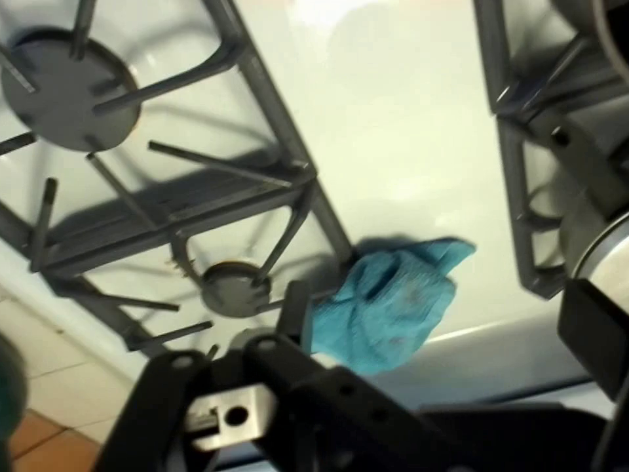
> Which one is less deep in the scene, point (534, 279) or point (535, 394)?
Point (534, 279) is in front.
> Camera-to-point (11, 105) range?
Maybe 33.4cm.
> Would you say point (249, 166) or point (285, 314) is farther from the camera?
Looks like point (249, 166).
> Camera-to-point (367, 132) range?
Close to 35.8cm.
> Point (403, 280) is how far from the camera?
Depth: 40.5cm.
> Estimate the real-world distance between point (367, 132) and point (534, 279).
They're about 24.9cm apart.
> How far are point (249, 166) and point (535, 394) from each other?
Estimated: 52.9cm.
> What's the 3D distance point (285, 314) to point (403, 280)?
It comes to 28.4cm.
